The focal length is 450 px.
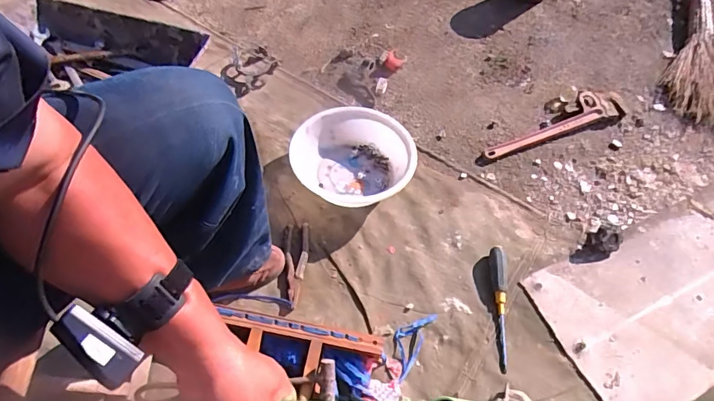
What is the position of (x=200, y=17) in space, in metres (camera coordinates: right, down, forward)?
(-0.459, -0.538, 1.333)

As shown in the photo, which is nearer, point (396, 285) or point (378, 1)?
point (396, 285)

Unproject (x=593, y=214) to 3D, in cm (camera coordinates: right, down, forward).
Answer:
(50.3, 3.0, 96.4)

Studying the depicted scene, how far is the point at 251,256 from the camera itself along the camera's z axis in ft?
2.48

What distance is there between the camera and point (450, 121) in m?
1.13

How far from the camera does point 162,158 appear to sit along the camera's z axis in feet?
1.43

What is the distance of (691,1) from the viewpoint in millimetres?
1242

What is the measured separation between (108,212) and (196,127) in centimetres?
12.0

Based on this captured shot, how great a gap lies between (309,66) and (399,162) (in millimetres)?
436

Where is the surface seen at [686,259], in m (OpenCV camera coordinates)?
(0.650, 0.116, 0.894)

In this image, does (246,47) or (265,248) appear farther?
(246,47)

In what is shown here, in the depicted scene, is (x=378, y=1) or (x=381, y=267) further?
(x=378, y=1)

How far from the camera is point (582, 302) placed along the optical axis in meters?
0.84

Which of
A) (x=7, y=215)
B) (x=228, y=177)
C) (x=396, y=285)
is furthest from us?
(x=396, y=285)

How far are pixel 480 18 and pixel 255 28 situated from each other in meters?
0.67

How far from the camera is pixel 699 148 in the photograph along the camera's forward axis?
1.04m

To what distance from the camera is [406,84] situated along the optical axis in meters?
1.22

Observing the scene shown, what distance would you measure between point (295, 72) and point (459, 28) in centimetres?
51.8

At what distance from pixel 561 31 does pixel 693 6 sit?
0.34 metres

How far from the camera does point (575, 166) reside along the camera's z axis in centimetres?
103.1

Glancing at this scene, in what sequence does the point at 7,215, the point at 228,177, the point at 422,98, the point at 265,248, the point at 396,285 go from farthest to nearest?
the point at 422,98 → the point at 396,285 → the point at 265,248 → the point at 228,177 → the point at 7,215

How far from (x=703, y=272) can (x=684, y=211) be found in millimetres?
140

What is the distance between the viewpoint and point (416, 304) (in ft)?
2.76
